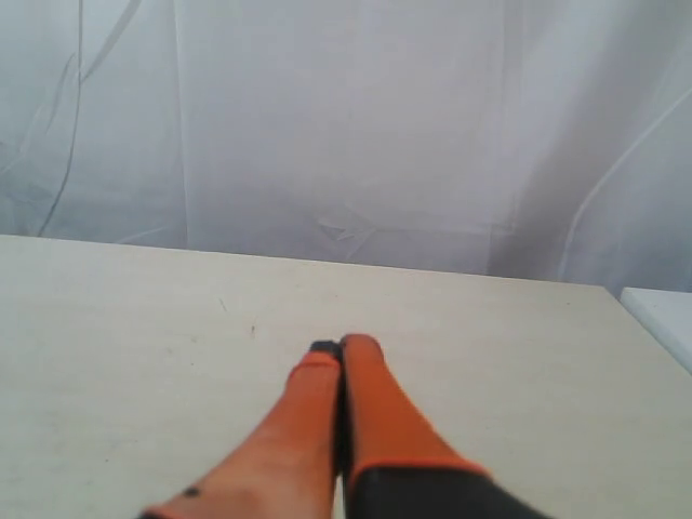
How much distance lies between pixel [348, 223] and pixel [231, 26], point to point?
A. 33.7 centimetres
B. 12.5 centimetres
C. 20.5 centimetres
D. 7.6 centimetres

A

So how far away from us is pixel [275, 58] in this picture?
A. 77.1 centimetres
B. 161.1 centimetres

A

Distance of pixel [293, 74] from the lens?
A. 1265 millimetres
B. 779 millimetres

B

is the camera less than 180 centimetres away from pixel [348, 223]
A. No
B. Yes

B

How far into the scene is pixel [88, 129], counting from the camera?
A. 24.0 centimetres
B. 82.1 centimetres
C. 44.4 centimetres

B

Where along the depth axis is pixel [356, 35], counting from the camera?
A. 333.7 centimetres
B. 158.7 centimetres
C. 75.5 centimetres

C

